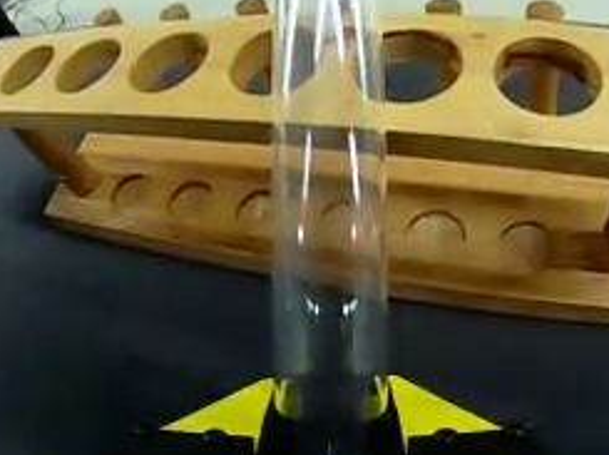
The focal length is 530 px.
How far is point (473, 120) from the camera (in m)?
0.095
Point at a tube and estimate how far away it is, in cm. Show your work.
Position in the image: (331, 274)
Edge pixels: (274, 293), (386, 292)
Span in pixels = √((386 − 274)² + (293 − 292)²) = 112 px
True span ≈ 2.1 cm
Distance = focal length × true span ÷ span in pixels = 530 × 2.1 ÷ 112 = 9.9 cm
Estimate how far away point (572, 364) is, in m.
0.142
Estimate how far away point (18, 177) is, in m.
0.240
